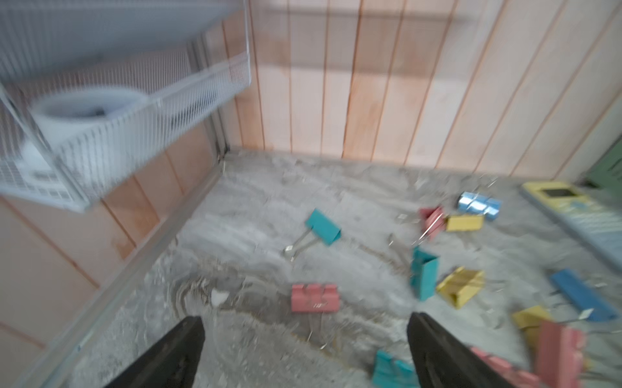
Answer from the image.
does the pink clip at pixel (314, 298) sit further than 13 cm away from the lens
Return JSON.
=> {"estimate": true}
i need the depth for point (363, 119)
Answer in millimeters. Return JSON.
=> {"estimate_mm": 439}
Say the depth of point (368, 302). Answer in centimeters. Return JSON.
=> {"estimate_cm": 24.3}
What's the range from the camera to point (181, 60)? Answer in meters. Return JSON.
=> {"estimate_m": 0.333}
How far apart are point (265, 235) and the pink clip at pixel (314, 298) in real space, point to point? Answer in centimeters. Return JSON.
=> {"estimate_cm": 11.4}
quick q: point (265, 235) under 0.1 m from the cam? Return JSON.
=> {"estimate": false}
